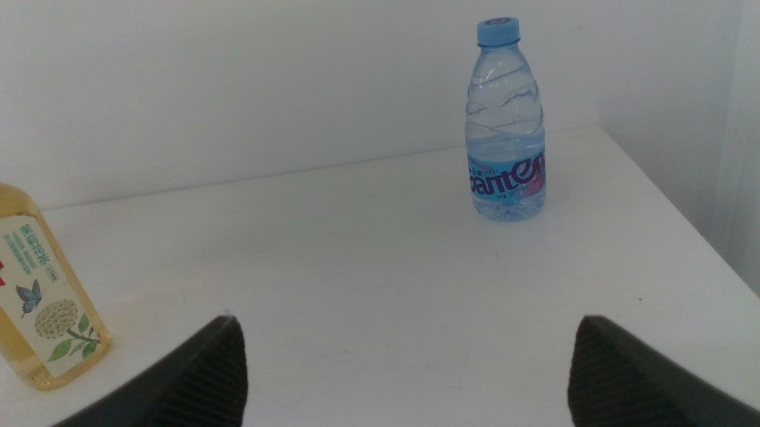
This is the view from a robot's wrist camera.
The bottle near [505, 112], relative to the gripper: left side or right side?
right
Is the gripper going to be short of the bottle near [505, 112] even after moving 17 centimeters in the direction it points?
yes
